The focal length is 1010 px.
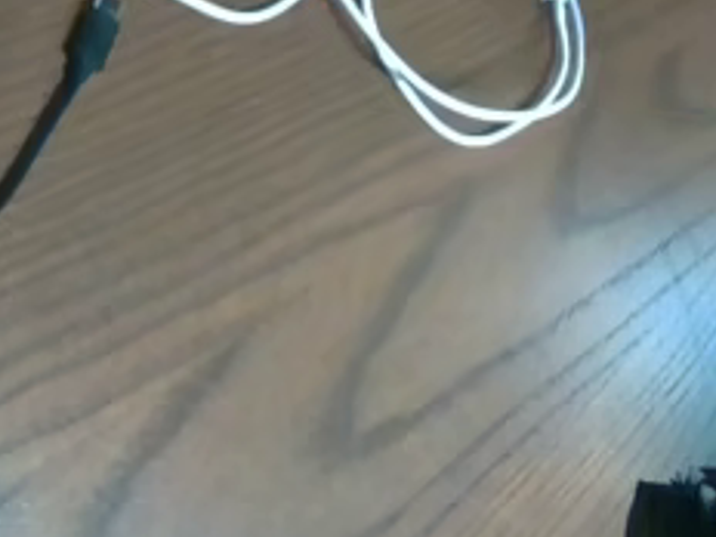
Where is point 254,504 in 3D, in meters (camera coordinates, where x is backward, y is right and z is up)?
(-0.298, -0.031, -0.068)

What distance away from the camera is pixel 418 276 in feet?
1.14

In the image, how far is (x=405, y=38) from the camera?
352mm

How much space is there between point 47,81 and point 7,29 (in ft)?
0.06

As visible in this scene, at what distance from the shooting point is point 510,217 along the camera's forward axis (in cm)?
38.2

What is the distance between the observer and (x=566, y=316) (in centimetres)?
39.7

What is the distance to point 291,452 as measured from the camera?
30.8 centimetres

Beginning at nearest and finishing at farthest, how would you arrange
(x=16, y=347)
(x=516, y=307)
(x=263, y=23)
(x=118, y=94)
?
(x=16, y=347), (x=118, y=94), (x=263, y=23), (x=516, y=307)

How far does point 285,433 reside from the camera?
1.009ft

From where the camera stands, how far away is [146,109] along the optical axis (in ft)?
0.93

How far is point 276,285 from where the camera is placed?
309mm

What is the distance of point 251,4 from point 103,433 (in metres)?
0.14

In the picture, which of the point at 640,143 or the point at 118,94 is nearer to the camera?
the point at 118,94

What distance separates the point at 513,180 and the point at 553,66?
58 millimetres

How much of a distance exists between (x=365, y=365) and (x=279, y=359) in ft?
0.11

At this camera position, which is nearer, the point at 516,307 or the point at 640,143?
the point at 516,307

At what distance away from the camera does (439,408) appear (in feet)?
1.15

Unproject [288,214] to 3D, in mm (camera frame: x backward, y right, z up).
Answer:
(-314, -22, 17)

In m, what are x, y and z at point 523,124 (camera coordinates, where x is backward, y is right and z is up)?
(-0.390, 0.064, 0.056)

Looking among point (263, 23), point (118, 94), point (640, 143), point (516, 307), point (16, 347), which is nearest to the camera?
point (16, 347)

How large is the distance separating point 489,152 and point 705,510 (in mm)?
294

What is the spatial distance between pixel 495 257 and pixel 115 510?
0.17 m
